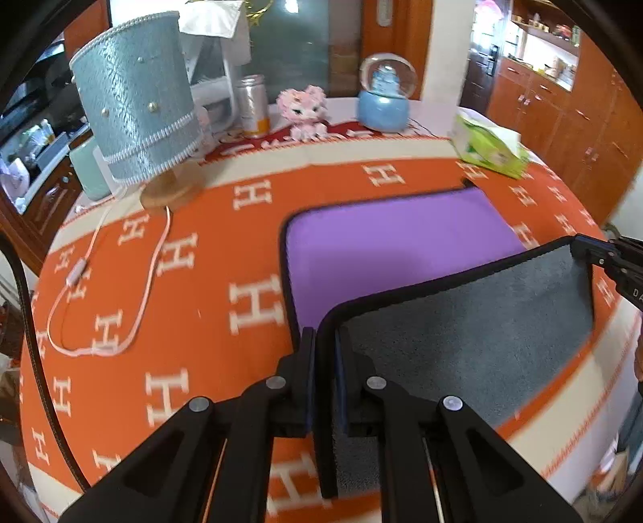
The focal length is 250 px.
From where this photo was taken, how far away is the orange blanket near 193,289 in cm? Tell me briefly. Roughly 21.1 cm.
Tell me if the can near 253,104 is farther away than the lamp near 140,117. yes
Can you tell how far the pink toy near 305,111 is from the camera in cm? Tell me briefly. It's roughly 33.6 cm from the lens.
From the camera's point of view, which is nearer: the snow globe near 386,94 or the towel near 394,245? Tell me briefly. It looks like the towel is nearer.
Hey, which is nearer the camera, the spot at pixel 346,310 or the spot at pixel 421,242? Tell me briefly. The spot at pixel 346,310, it seems.
